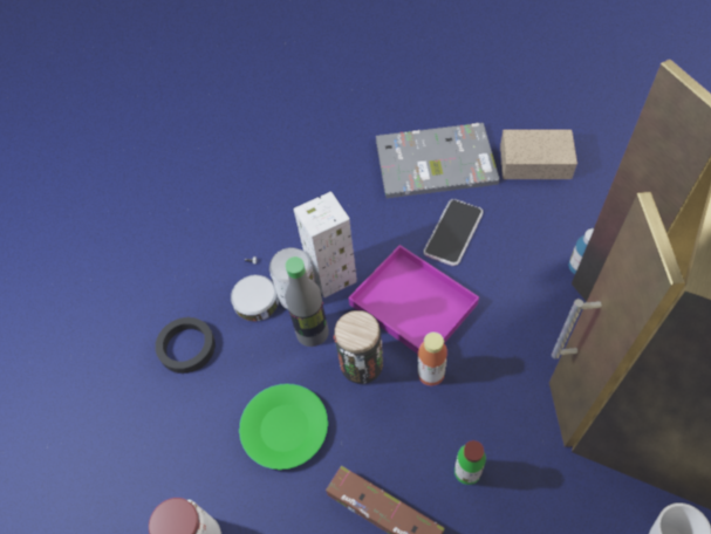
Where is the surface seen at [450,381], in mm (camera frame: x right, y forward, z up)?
(167, 1169, -201)

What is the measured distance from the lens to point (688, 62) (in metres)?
1.557

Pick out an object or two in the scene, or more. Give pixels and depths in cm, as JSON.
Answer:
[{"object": "cup", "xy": [681, 533], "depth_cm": 100.1}, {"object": "jar", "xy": [184, 531], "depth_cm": 93.5}, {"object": "plate", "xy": [282, 426], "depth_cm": 114.0}, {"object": "bottle", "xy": [470, 463], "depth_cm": 99.3}]

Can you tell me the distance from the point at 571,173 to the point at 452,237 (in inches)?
11.48

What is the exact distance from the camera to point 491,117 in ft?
4.927

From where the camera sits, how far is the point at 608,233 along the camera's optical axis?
3.519ft

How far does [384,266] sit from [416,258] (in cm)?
6.3

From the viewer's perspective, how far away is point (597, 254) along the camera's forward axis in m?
1.128

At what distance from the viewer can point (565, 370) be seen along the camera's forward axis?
3.430ft

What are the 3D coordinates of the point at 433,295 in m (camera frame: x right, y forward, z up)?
(0.149, 1.261, -0.054)

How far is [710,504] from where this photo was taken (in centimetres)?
100.6

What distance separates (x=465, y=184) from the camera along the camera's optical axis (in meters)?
1.386

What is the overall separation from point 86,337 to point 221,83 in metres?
0.690

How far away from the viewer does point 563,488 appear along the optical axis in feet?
3.463

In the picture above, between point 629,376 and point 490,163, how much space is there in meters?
0.693
